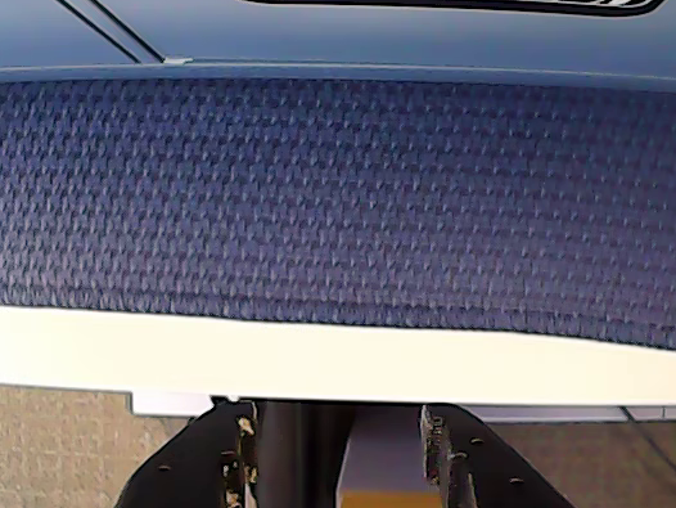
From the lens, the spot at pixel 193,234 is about 10.7 inches away.
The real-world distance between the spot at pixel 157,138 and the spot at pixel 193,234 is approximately 1.3 inches.
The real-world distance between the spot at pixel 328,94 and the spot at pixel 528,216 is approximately 2.9 inches.
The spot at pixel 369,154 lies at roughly 10.6 inches from the camera.
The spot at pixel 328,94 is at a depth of 10.6 inches.
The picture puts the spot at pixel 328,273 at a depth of 10.7 inches.
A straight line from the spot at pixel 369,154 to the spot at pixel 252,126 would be 1.5 inches long.
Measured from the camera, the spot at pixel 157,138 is 10.6 inches away.
